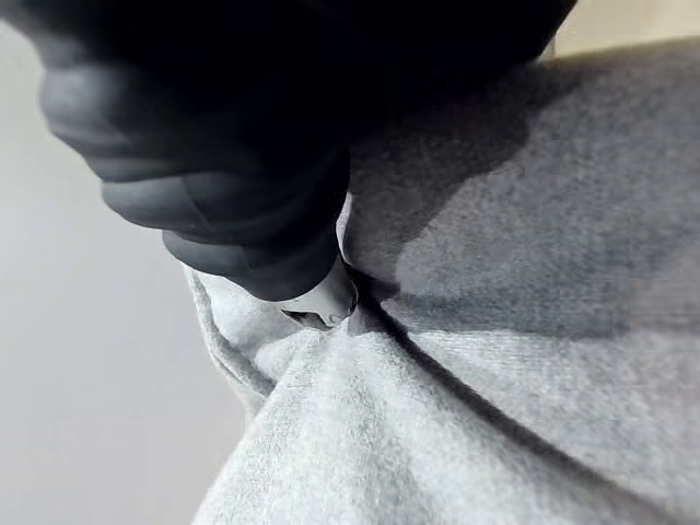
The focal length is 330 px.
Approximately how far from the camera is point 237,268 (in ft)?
0.237

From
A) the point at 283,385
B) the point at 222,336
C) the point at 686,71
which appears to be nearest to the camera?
the point at 686,71

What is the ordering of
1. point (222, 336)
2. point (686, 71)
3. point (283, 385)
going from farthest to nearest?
point (222, 336) > point (283, 385) > point (686, 71)

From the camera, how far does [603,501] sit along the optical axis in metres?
0.071

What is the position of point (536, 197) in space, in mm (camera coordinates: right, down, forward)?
(48, -19, 82)

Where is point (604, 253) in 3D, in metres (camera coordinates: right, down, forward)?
(0.065, -0.005, 0.081)

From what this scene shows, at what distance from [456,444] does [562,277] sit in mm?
49

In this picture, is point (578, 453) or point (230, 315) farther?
point (230, 315)

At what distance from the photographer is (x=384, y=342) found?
0.090 m

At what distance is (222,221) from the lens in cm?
6.0

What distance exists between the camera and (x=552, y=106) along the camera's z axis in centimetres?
7.4

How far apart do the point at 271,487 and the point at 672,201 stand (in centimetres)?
11.6

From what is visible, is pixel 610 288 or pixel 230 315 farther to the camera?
pixel 230 315

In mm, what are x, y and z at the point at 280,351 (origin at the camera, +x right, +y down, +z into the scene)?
(-23, 28, 123)

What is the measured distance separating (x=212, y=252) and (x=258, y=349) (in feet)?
0.220

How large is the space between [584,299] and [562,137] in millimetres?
40

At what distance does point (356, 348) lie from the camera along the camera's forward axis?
95 millimetres

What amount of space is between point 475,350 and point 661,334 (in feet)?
0.145

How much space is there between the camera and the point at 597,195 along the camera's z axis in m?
0.078

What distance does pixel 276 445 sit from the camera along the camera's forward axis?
0.296 feet

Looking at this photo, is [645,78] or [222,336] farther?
[222,336]

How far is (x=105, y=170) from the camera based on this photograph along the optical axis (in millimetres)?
56

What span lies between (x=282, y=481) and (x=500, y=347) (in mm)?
64
